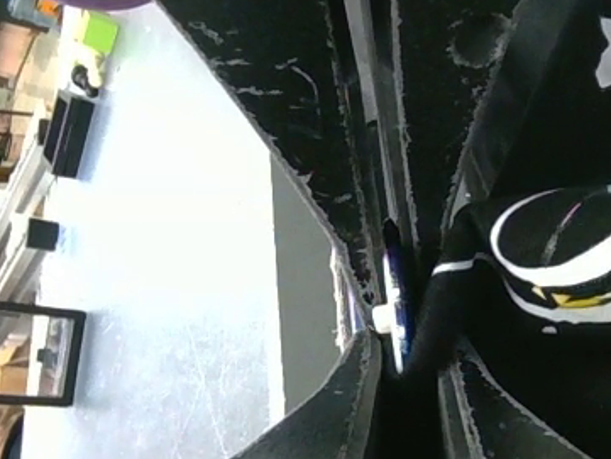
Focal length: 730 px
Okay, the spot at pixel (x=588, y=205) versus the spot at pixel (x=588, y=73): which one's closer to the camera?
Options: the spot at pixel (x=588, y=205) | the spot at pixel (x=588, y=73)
the spot at pixel (x=588, y=205)
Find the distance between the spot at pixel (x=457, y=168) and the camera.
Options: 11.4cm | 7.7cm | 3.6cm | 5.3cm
11.4cm
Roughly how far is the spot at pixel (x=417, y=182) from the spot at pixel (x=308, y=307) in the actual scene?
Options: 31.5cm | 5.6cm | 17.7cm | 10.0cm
17.7cm
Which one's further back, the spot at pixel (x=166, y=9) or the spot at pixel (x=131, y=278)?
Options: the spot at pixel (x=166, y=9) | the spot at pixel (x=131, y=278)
the spot at pixel (x=131, y=278)
